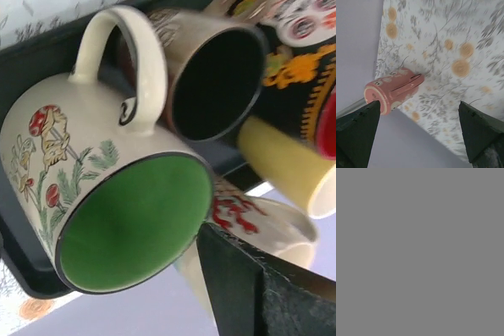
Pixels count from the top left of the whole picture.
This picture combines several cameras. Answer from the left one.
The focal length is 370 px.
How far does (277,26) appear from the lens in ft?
0.843

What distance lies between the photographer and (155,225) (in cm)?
24.1

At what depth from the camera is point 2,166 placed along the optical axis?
251 millimetres

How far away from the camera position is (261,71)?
0.733 feet

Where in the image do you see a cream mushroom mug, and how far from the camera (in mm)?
[77, 173], 172 mm

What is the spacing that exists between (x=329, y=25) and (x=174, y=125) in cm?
11.2

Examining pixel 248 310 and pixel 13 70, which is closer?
pixel 248 310

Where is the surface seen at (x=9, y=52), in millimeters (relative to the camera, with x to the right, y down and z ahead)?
(-90, -66, 198)

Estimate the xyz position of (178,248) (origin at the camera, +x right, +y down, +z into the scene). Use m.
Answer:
(0.006, 0.051, 0.234)

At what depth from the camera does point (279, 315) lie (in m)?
0.087

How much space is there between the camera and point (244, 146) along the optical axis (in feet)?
1.282

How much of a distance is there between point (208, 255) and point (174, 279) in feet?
1.204

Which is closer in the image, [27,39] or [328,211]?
[27,39]

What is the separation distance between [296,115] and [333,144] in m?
0.053

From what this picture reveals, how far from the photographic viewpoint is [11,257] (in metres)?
0.281

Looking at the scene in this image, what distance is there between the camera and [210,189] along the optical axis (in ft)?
0.708

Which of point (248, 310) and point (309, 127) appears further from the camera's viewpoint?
point (309, 127)

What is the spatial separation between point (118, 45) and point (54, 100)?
0.057m
